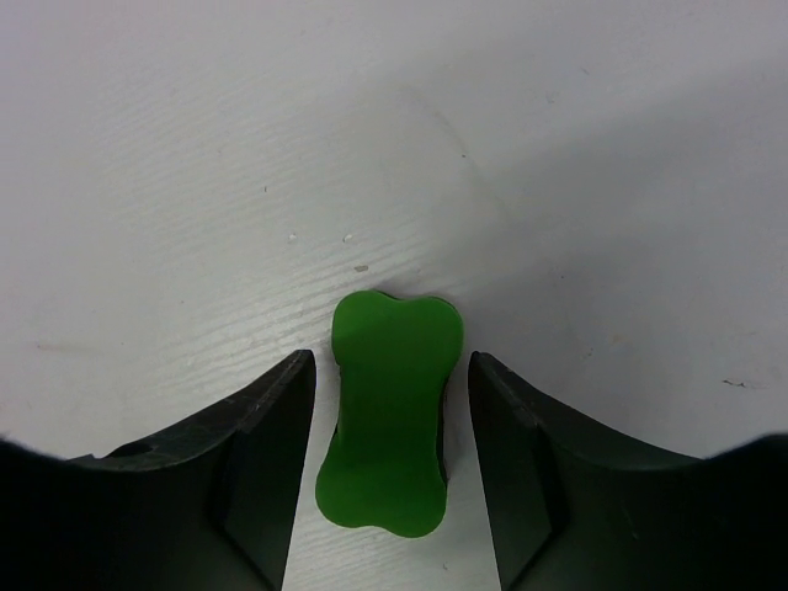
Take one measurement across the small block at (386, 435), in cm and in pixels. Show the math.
Real span ≈ 6.8 cm
Opposite edges: (377, 526), (401, 299)
Span in pixels = sqrt((401 - 377)^2 + (526 - 299)^2) = 228 px
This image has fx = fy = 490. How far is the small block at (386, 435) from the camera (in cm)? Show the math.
Distance = focal length * real span / span in pixels = 490 * 6.8 / 228 = 14.6 cm
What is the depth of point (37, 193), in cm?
17.4
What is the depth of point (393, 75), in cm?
15.6
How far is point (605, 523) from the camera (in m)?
0.055
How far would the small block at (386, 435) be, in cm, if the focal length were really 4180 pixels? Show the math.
Distance = focal length * real span / span in pixels = 4180 * 6.8 / 228 = 124.7 cm
